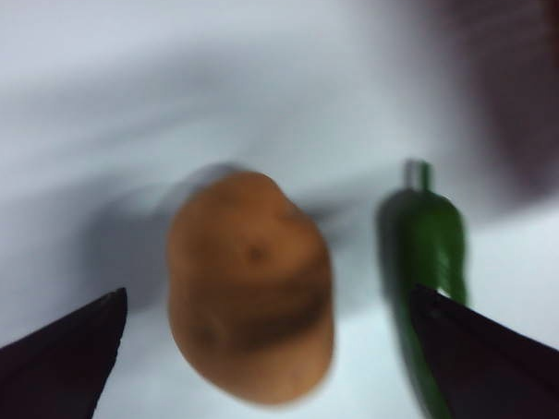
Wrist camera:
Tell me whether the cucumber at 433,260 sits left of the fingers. no
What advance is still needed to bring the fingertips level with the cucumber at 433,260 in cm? 6cm
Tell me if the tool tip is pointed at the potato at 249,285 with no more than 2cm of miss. yes
